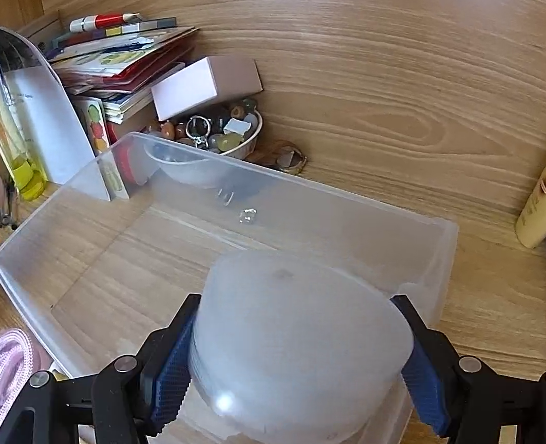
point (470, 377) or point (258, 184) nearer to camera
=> Point (470, 377).
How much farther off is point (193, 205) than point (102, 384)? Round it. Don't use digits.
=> Twenty-one centimetres.
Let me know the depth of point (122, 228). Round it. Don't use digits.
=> Twenty-seven centimetres.
